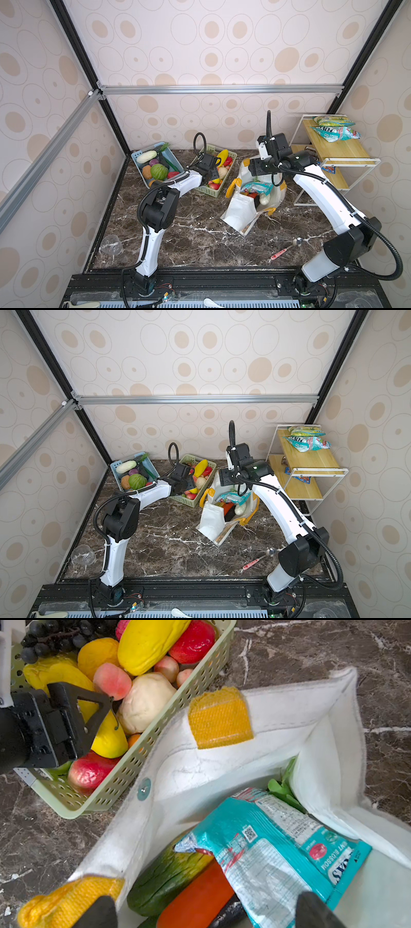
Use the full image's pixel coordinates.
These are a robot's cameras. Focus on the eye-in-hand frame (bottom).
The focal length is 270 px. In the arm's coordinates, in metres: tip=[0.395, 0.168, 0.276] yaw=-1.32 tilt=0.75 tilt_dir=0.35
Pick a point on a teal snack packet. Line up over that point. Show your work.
Teal snack packet: at (274, 849)
Spot straight below the gripper: (219, 864)
Offset right in the picture ≈ 0.048 m
Offset up in the picture ≈ 0.010 m
Picture right, in the arm's axes = (cos(yaw), sin(yaw)) = (cos(-1.32), sin(-1.32)) = (0.248, -0.969)
Picture up, in the arm's axes = (-sin(yaw), cos(yaw)) = (0.969, 0.248)
Move = offset right * picture right + offset up * picture up = 0.048 * (0.248, -0.969) + 0.010 * (0.969, 0.248) = (0.022, -0.044) m
Goal = tip + move = (0.395, 0.168) + (0.022, -0.044) = (0.417, 0.124) m
Distance to move = sqrt(0.022^2 + (-0.044)^2) = 0.049 m
Already lined up (within 0.02 m)? 0.049 >= 0.02, so no
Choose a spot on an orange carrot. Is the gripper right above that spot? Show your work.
Orange carrot: at (197, 908)
Spot straight below the gripper: (219, 864)
Offset right in the picture ≈ -0.024 m
Offset up in the picture ≈ -0.041 m
Picture right, in the arm's axes = (cos(yaw), sin(yaw)) = (cos(-1.32), sin(-1.32)) = (0.248, -0.969)
Picture up, in the arm's axes = (-sin(yaw), cos(yaw)) = (0.969, 0.248)
Move = offset right * picture right + offset up * picture up = -0.024 * (0.248, -0.969) + (-0.041) * (0.969, 0.248) = (-0.046, 0.013) m
Goal = tip + move = (0.395, 0.168) + (-0.046, 0.013) = (0.349, 0.181) m
Distance to move = sqrt((-0.046)^2 + 0.013^2) = 0.048 m
Lined up (within 0.02 m)? 0.048 >= 0.02, so no
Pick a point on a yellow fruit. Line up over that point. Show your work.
Yellow fruit: at (107, 735)
Spot straight below the gripper: (219, 864)
Offset right in the picture ≈ -0.123 m
Offset up in the picture ≈ 0.123 m
Picture right, in the arm's axes = (cos(yaw), sin(yaw)) = (cos(-1.32), sin(-1.32)) = (0.248, -0.969)
Picture up, in the arm's axes = (-sin(yaw), cos(yaw)) = (0.969, 0.248)
Move = offset right * picture right + offset up * picture up = -0.123 * (0.248, -0.969) + 0.123 * (0.969, 0.248) = (0.089, 0.150) m
Goal = tip + move = (0.395, 0.168) + (0.089, 0.150) = (0.484, 0.318) m
Distance to move = sqrt(0.089^2 + 0.150^2) = 0.174 m
Already lined up (within 0.02 m)? 0.174 >= 0.02, so no
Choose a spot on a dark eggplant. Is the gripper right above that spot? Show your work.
Dark eggplant: at (218, 927)
Spot straight below the gripper: (219, 864)
Offset right in the picture ≈ -0.006 m
Offset up in the picture ≈ -0.067 m
Picture right, in the arm's axes = (cos(yaw), sin(yaw)) = (cos(-1.32), sin(-1.32)) = (0.248, -0.969)
Picture up, in the arm's axes = (-sin(yaw), cos(yaw)) = (0.969, 0.248)
Move = offset right * picture right + offset up * picture up = -0.006 * (0.248, -0.969) + (-0.067) * (0.969, 0.248) = (-0.066, -0.011) m
Goal = tip + move = (0.395, 0.168) + (-0.066, -0.011) = (0.329, 0.157) m
Distance to move = sqrt((-0.066)^2 + (-0.011)^2) = 0.067 m
Lined up (within 0.02 m)? 0.067 >= 0.02, so no
